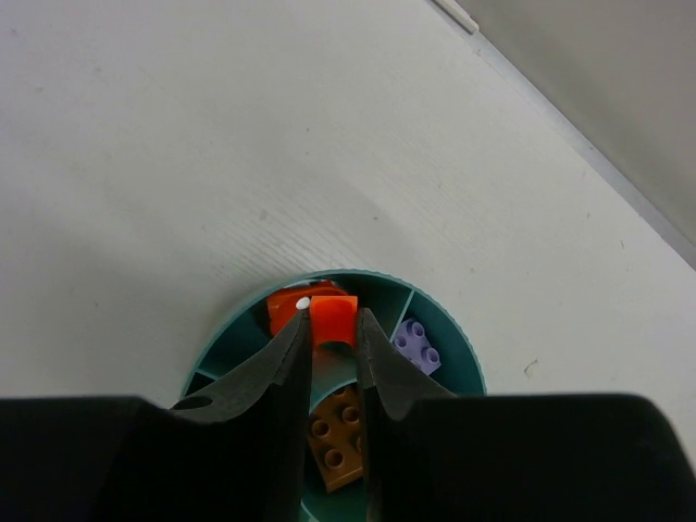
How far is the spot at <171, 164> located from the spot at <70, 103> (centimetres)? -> approx 6.4 centimetres
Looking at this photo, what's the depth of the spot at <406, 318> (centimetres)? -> 24.4 centimetres, roughly.
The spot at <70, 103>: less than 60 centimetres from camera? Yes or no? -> Yes.
